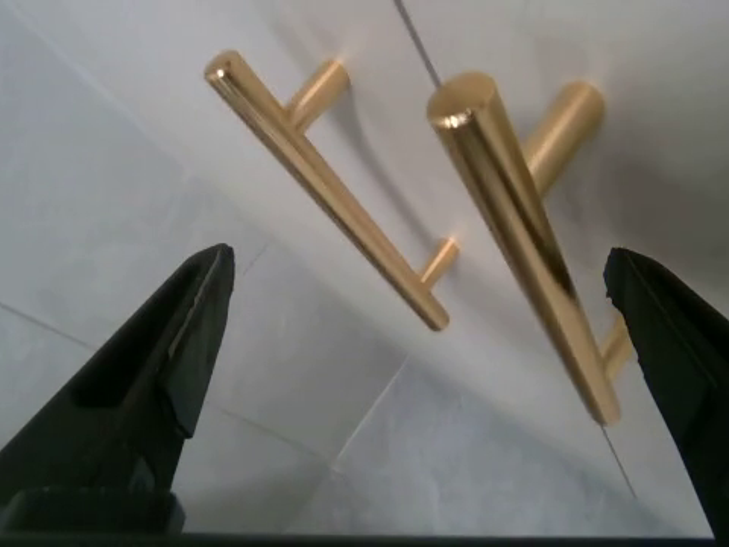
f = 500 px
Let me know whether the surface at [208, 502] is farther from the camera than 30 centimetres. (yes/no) Yes.
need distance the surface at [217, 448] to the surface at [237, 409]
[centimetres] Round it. Close to 7 centimetres.
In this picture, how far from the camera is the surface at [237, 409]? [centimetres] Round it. About 74 centimetres.
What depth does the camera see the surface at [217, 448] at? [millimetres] Its depth is about 745 millimetres.
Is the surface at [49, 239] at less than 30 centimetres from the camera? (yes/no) No.
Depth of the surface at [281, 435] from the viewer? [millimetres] The depth is 809 millimetres.
